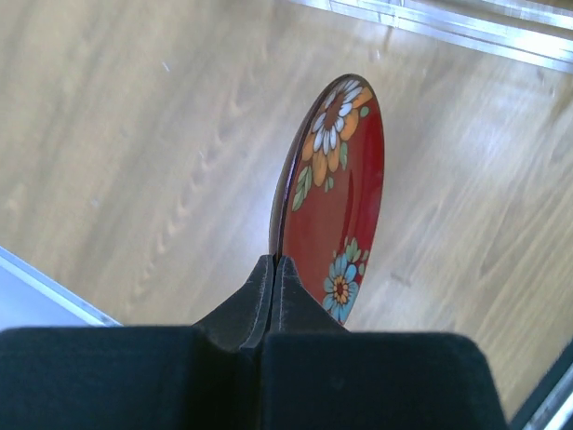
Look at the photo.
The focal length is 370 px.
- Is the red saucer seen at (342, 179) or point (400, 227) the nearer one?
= red saucer seen at (342, 179)
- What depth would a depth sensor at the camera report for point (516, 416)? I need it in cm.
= 34.9
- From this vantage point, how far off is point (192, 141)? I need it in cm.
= 36.3
